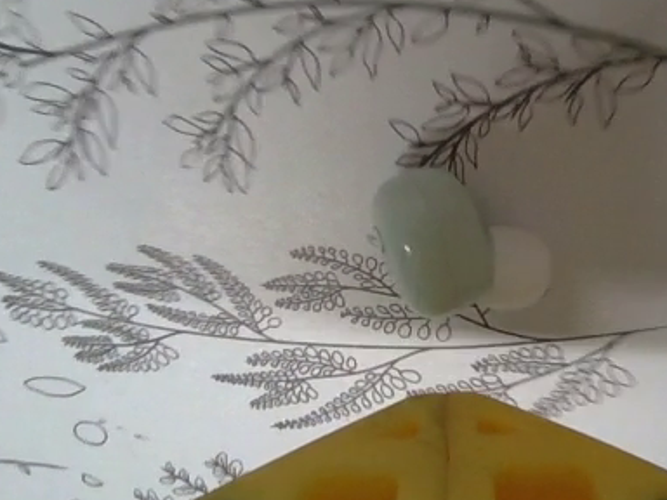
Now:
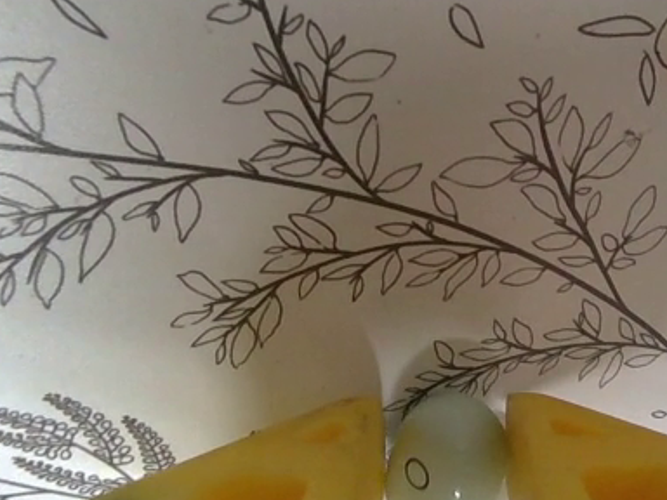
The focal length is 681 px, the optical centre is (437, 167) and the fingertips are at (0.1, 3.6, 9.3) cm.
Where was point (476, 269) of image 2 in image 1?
[382, 38]
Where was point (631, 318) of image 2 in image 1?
[585, 34]
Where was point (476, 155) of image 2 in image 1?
out of view
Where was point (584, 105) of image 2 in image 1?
out of view
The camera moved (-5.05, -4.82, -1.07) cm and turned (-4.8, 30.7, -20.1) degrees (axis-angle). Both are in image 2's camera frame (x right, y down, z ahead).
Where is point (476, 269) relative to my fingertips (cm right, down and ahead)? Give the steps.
Same point in image 1: (382, 38)
Lens distortion: small
With the camera's turn undone = (382, 38) rotated by (4.8, -30.7, 20.1) degrees = (35, -142)
Parallax in x = 35 − 476 = -441 px
Pixels from centre = 35 − 437 = -402 px
Depth = (focal length × move right − pixels from centre × move ahead) / parallax = (681 × (-5.05) − (-402) × (-1.07)) / (-441) = (-3439.05 − 430.14) / (-441) = -3869.19 / (-441) = 8.8 cm
Right of the camera = (x − centre x) × depth / focal length = (476 − 437) × 8.8 / 681 = 0.5 cm
Down from the camera = (y − centre y) × depth / focal length = (269 − 167) × 8.8 / 681 = 1.3 cm
Offset = (right, down, depth) − fingertips = (0.5, 1.3, 8.8) − (0.1, 3.6, 9.3) = (0.4, -2.3, -0.5) cm
Between the fingers? no
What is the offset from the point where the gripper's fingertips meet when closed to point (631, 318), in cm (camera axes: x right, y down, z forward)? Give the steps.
Same point in image 1: (585, 34)
Lens distortion: small
With the camera's turn undone = (585, 34) rotated by (4.8, -30.7, 20.1) degrees = (267, -33)
Parallax in x = 267 − 631 = -364 px
Pixels from centre = 267 − 437 = -170 px
Depth = (focal length × move right − pixels from centre × move ahead) / parallax = (681 × (-5.05) − (-170) × (-1.07)) / (-364) = (-3439.05 − 181.9) / (-364) = -3620.95 / (-364) = 9.9 cm
Right of the camera = (x − centre x) × depth / focal length = (631 − 437) × 9.9 / 681 = 2.8 cm
Down from the camera = (y − centre y) × depth / focal length = (318 − 167) × 9.9 / 681 = 2.2 cm
Offset = (right, down, depth) − fingertips = (2.8, 2.2, 9.9) − (0.1, 3.6, 9.3) = (2.7, -1.4, 0.6) cm
Between the fingers? maybe
